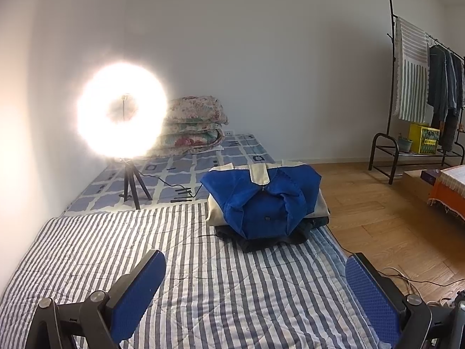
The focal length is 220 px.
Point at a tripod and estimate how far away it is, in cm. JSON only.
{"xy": [131, 170], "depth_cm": 67.8}
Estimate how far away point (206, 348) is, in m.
0.293
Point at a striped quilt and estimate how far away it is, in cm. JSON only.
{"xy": [231, 317], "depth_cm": 35.2}
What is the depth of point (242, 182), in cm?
61.8
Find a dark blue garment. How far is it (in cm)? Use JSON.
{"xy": [270, 210], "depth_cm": 54.2}
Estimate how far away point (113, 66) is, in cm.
116.3
